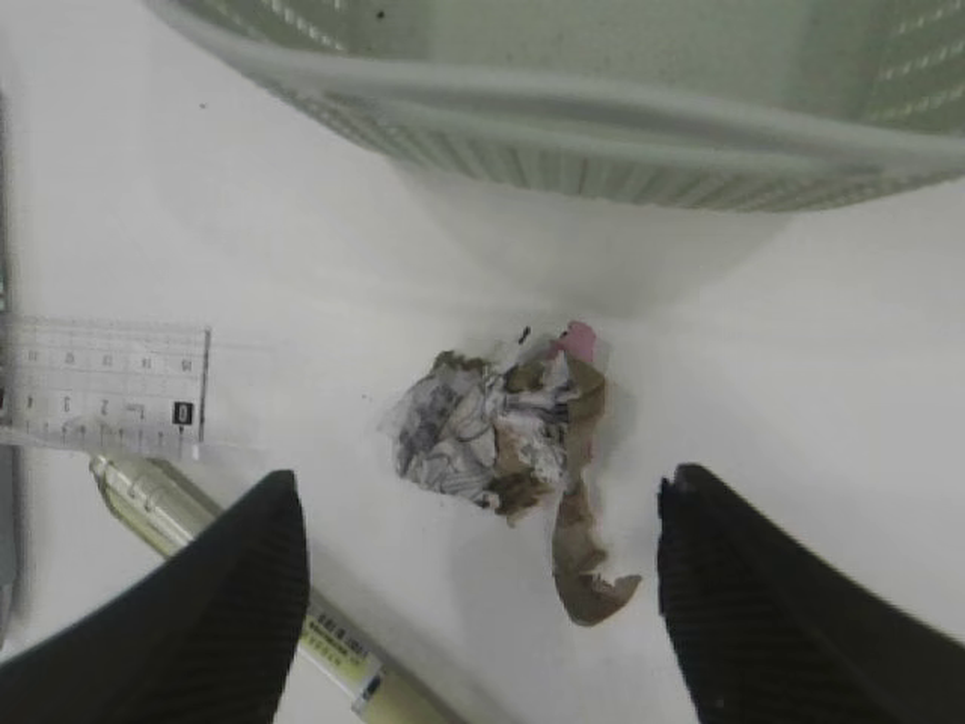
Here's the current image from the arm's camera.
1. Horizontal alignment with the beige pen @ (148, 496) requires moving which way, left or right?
left
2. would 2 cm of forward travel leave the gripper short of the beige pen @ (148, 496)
yes
